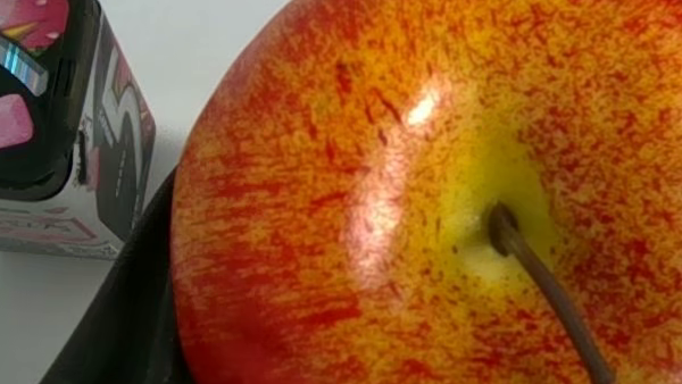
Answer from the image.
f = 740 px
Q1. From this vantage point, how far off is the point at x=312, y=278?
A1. around 6.9 cm

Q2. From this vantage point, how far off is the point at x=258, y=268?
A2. around 7.0 cm

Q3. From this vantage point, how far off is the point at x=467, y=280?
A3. around 7.0 cm

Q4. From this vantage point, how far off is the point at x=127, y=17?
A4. around 22.5 cm

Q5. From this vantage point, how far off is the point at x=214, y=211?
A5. around 7.4 cm

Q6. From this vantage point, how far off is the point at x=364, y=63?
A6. around 7.3 cm

